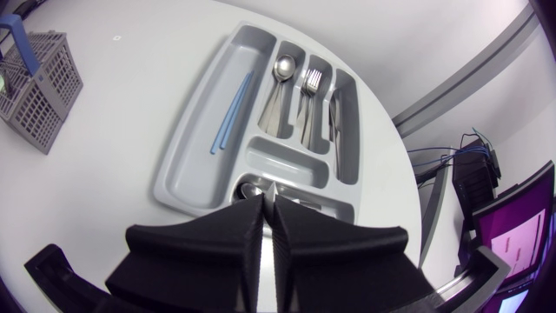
Operator: In terms of distance from the camera, does the drawer organizer at pixel (187, 148) exceed the surface at (376, 286)?
Robot: Yes.
Operator: In terms of distance from the camera, does the surface at (122, 254) exceed the surface at (384, 147)?
Robot: No.
Operator: In terms of distance from the camera, does the surface at (382, 217) exceed the surface at (114, 238)?
Robot: Yes.
Operator: In terms of distance from the camera, does the surface at (344, 155) exceed the surface at (181, 191)?
Robot: Yes.
Operator: Let me check the distance from the drawer organizer at pixel (187, 148) to the surface at (122, 254).
Robot: approx 174 millimetres
